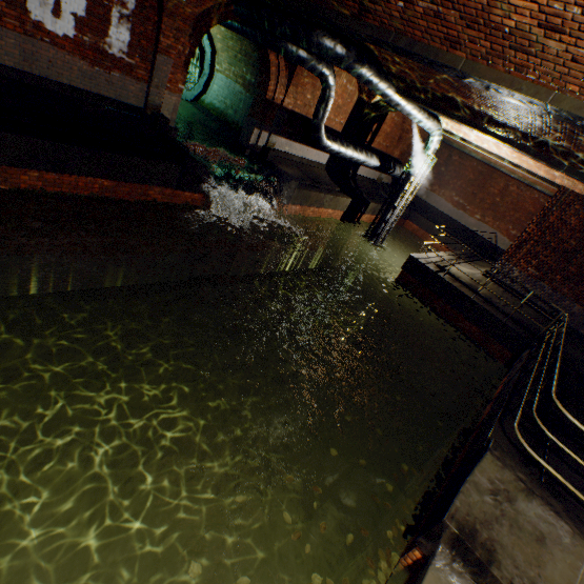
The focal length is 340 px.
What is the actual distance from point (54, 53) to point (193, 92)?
882cm

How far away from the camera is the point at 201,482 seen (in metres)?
8.31

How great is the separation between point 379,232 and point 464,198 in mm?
10375

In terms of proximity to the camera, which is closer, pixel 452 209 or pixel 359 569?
pixel 359 569

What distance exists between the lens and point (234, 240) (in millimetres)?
13380

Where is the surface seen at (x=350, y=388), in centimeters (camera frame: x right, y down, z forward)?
(231, 377, 1306)

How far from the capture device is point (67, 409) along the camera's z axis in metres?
8.35

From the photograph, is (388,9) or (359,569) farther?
(359,569)

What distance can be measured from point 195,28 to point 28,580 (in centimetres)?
1298

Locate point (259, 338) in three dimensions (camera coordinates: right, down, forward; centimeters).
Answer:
(-127, 183, 1338)

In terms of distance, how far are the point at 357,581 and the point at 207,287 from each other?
10.3m

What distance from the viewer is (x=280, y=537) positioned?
7667mm

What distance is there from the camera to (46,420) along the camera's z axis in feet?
26.2

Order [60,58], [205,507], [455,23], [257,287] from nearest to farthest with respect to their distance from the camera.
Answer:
1. [455,23]
2. [205,507]
3. [60,58]
4. [257,287]

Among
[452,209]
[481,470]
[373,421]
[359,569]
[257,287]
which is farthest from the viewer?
[452,209]

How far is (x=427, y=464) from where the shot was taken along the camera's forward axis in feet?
30.1

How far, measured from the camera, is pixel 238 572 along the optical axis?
685 centimetres

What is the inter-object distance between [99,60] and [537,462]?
42.9 feet

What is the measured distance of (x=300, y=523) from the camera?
805 centimetres

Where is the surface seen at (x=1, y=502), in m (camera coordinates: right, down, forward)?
(-5.39, 3.91, 6.45)

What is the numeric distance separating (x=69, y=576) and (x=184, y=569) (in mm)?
1958

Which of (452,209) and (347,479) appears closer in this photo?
(347,479)

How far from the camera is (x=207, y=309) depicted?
42.1ft
